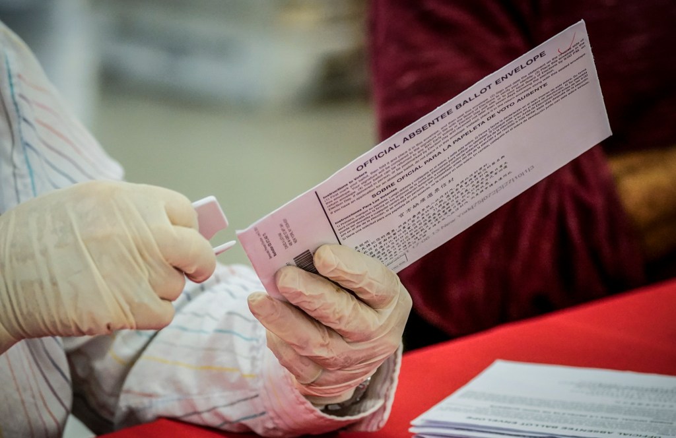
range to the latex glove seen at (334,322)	0.607 m.
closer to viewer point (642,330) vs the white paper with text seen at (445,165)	The white paper with text seen at (445,165).
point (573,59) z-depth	0.609 m.
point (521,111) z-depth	0.606 m.
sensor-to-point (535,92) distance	0.606 m.
